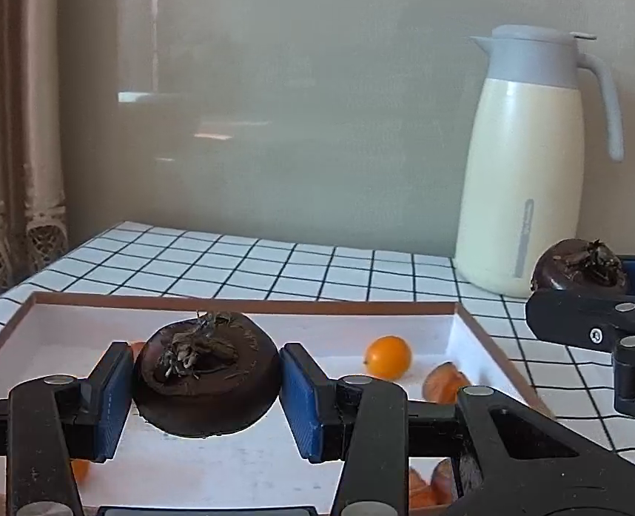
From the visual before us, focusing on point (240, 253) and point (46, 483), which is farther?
point (240, 253)

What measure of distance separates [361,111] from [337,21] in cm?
11.4

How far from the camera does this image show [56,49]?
62.2 centimetres

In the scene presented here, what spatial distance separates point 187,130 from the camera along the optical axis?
69.2 centimetres

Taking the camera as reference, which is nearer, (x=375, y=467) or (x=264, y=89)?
(x=375, y=467)

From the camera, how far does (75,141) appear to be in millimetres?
716

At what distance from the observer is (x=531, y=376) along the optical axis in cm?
41.9

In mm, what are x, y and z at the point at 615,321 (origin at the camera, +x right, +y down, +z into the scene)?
(93, 20, 154)

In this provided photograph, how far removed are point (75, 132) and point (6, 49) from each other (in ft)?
0.533

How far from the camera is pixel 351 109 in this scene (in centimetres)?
65.8

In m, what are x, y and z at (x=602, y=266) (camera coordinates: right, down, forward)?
(0.108, 0.005, 0.190)

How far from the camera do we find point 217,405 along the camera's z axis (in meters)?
0.127

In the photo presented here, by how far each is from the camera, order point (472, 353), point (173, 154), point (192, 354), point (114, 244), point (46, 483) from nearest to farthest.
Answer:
point (46, 483) < point (192, 354) < point (472, 353) < point (114, 244) < point (173, 154)

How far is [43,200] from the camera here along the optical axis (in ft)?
2.182

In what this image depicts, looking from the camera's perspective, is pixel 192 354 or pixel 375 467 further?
pixel 192 354

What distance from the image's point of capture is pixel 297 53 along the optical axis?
0.645 meters

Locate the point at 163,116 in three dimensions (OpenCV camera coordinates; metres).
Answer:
(-0.198, -0.186, 0.690)

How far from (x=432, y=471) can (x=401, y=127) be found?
459 millimetres

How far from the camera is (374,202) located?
687mm

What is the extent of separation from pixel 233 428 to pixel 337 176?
57.3 cm

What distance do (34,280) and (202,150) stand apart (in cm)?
28.7

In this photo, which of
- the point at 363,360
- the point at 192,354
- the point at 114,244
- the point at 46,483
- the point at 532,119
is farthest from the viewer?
the point at 114,244

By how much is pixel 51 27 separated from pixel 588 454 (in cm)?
72.6
